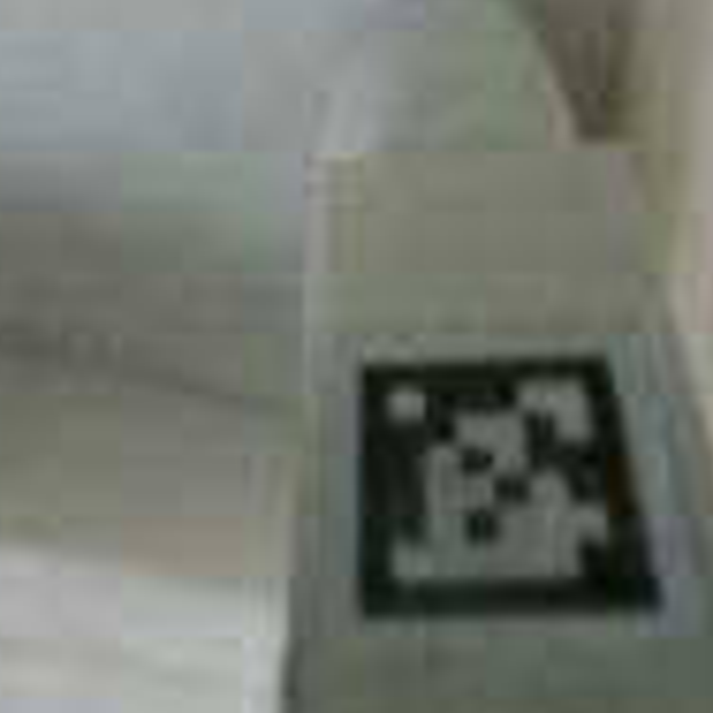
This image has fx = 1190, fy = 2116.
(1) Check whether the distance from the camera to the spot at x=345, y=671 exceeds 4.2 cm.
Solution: yes
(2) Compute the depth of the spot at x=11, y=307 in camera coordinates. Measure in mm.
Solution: approx. 151 mm
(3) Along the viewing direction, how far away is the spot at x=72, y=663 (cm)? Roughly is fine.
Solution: approx. 13 cm
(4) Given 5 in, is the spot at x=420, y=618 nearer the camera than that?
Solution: yes
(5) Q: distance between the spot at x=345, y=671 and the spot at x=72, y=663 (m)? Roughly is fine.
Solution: approx. 0.07 m
